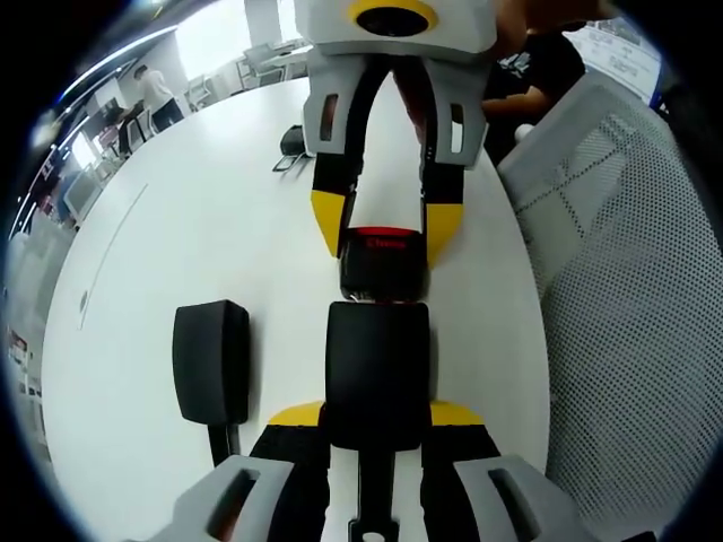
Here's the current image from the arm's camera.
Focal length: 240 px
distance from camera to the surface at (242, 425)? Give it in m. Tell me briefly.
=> 0.111 metres.
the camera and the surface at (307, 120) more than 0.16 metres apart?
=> Nope.
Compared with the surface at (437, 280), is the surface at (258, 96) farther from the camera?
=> Yep.
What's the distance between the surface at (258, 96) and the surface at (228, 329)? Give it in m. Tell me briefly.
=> Just about 0.529 metres.
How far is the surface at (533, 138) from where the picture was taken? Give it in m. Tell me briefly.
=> 0.172 metres or so.
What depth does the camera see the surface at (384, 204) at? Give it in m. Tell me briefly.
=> Close to 0.180 metres.
